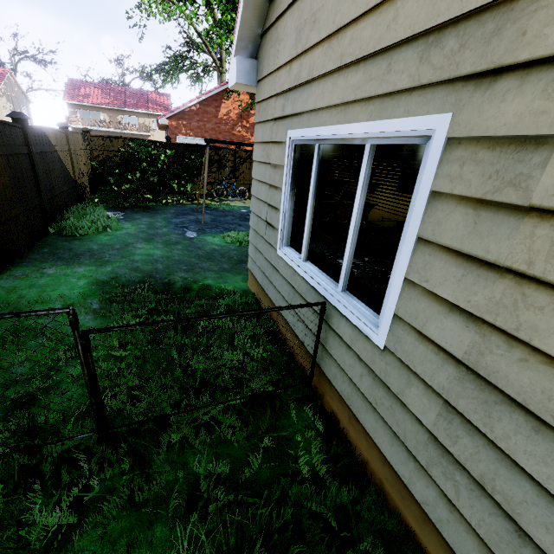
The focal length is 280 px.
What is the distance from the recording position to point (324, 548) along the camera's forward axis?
1.61m

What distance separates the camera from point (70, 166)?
8.52m

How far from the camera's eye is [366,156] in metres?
1.94

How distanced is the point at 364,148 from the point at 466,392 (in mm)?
1743

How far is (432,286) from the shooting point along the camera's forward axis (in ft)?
4.89

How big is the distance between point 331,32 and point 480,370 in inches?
101

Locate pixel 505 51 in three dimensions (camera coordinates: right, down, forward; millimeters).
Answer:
(914, -900, 1105)

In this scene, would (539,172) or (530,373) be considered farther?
(530,373)

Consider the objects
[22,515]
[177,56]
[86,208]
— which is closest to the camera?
[22,515]

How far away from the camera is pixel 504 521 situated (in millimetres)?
1247

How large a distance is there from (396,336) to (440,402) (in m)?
0.42

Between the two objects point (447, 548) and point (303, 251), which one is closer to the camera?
point (447, 548)

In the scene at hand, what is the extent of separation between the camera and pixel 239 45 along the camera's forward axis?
12.0 feet

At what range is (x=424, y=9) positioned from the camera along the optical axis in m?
1.42

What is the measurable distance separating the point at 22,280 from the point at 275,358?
13.6ft

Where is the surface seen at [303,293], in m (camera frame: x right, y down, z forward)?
(0.28, 0.17, 2.94)

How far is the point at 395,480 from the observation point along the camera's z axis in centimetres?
190

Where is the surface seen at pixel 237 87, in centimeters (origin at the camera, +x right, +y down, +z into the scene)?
(-58, -279, 408)

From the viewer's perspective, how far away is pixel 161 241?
6.71 m

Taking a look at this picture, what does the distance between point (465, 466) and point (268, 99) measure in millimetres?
3943

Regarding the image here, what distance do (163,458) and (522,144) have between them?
287 centimetres

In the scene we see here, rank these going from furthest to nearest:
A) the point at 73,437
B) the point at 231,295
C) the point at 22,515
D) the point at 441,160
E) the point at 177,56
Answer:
the point at 177,56 → the point at 231,295 → the point at 73,437 → the point at 22,515 → the point at 441,160

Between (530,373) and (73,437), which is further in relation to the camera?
(73,437)
